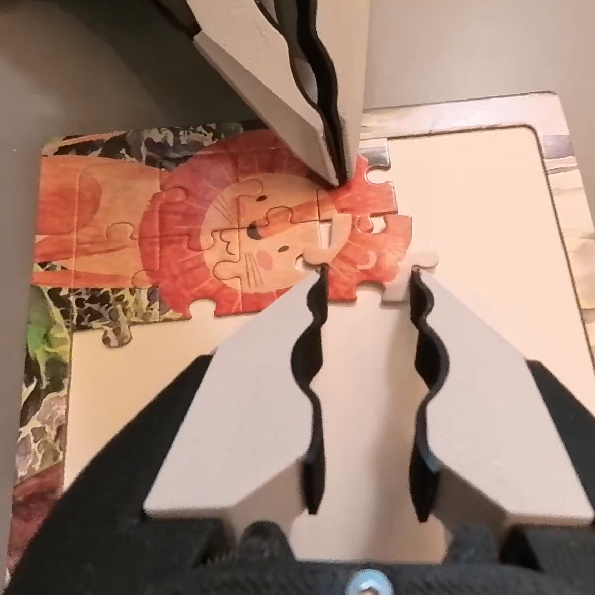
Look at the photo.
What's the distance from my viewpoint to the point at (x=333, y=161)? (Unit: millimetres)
157 mm
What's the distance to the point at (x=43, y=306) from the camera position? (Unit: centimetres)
18 cm
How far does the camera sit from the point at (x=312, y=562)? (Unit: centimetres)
5 cm
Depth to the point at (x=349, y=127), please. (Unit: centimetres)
15 cm
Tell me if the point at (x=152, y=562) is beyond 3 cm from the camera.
yes
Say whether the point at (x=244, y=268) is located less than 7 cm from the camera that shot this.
no
